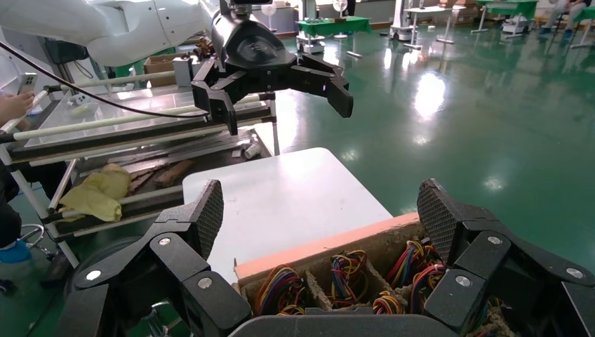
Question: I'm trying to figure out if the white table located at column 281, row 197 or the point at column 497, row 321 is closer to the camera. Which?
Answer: point at column 497, row 321

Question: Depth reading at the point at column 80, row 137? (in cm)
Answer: 116.0

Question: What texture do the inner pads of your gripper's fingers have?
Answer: A fine, bumpy grid texture

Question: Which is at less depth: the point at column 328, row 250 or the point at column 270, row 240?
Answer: point at column 328, row 250

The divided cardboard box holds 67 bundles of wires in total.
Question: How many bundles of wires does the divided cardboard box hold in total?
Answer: The box holds 67 bundles of wires in total.

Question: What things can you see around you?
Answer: Robot arm, black grippers, white table, cardboard box of wires, metal rack, green floor

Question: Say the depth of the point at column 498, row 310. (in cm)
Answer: 36.4

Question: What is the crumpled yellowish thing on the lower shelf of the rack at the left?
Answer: It looks like a cloth or rag.

